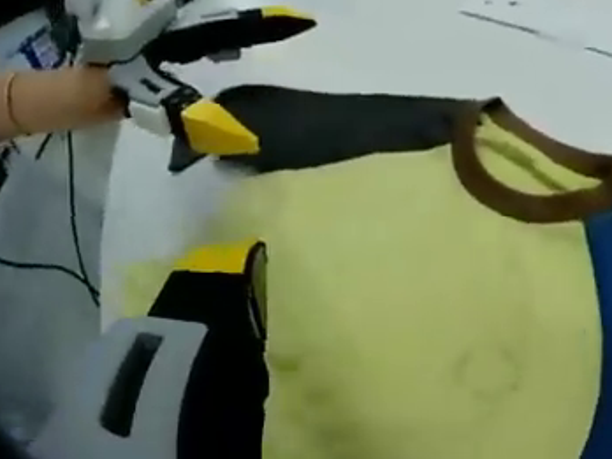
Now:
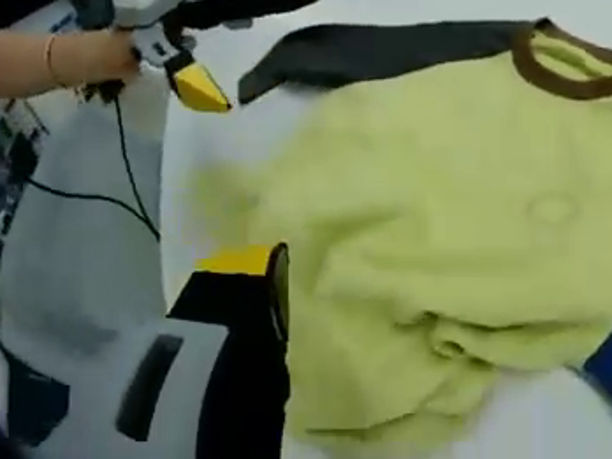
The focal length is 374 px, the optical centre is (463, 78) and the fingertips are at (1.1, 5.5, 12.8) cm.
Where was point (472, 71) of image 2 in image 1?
[404, 169]
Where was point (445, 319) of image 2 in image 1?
out of view
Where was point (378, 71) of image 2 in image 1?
[307, 156]
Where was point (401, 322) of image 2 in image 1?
out of view
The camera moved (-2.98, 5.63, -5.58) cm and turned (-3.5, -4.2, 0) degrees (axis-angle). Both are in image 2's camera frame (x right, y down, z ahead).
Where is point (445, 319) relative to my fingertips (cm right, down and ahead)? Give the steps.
Same point in image 1: out of view, so can't triangulate
Depth by eye ≈ 15.3 cm
Right of the camera ≈ -0.9 cm
Down from the camera ≈ 11.6 cm
From the fingertips = (right, down, depth) - fingertips = (-0.9, 11.6, 15.3) - (1.1, 5.5, 12.8) = (-2.0, 6.1, 2.5) cm
Between the fingers? no
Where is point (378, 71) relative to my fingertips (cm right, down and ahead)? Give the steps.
Same point in image 1: (307, 156)
Lens distortion: too large to triangulate
Depth by eye ≈ 36.8 cm
Right of the camera ≈ -8.5 cm
Down from the camera ≈ -0.8 cm
From the fingertips = (right, down, depth) - fingertips = (-8.5, -0.8, 36.8) - (1.1, 5.5, 12.8) = (-9.6, -6.3, 24.0) cm
Between the fingers? no
